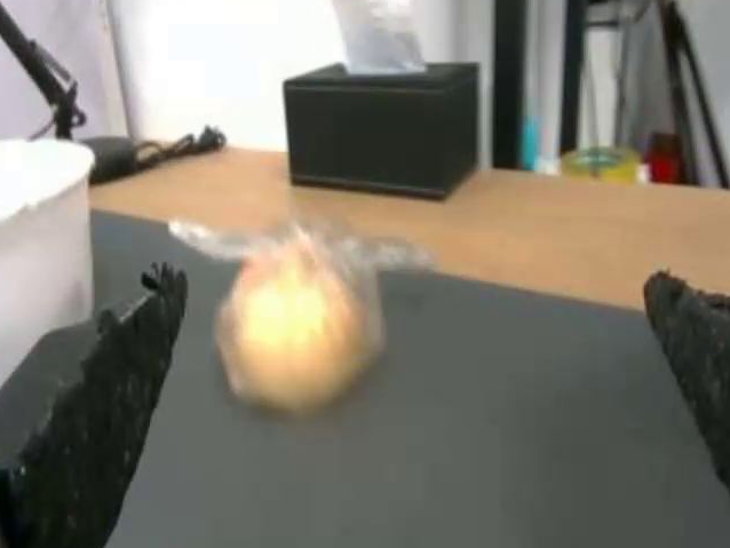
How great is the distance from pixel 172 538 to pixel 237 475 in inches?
1.67

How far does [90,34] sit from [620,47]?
1.39 meters

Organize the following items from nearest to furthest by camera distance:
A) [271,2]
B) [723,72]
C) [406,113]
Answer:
[406,113] → [271,2] → [723,72]

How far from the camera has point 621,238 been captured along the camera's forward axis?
494 mm

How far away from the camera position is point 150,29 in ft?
2.98

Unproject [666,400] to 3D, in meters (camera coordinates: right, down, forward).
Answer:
(0.174, 0.055, 0.317)

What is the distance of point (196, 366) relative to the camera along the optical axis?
15.47 inches

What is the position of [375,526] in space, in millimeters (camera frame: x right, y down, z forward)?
(5, 92, 269)

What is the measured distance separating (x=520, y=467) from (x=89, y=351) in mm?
243

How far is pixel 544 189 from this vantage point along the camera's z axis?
609 millimetres

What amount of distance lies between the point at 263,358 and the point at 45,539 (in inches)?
9.72

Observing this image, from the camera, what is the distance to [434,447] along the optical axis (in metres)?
0.31

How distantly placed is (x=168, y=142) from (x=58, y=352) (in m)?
0.91

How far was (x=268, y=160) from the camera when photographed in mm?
798

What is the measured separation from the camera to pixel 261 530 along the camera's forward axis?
0.27 meters

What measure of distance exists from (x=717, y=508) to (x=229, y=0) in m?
0.77

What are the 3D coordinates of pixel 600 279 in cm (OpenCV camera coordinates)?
(18.5, 0.3, 43.6)

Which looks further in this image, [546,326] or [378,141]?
[378,141]

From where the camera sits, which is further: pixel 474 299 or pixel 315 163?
pixel 315 163

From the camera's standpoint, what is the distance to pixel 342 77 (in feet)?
2.10

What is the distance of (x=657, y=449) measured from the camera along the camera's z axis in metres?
0.29

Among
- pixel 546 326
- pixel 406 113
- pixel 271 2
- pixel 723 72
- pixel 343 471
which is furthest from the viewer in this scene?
pixel 723 72
